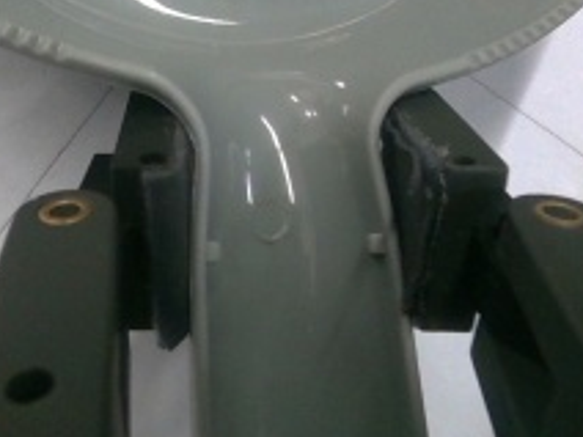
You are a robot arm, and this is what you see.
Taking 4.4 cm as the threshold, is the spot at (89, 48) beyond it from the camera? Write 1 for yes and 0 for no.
1
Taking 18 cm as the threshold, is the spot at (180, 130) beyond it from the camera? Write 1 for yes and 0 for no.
0
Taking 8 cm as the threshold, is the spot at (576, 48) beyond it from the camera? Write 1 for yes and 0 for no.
1
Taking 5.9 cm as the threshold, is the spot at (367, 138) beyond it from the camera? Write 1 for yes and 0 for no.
1
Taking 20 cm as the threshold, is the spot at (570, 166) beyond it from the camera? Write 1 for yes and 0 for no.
0
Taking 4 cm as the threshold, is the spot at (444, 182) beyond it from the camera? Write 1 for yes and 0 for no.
1
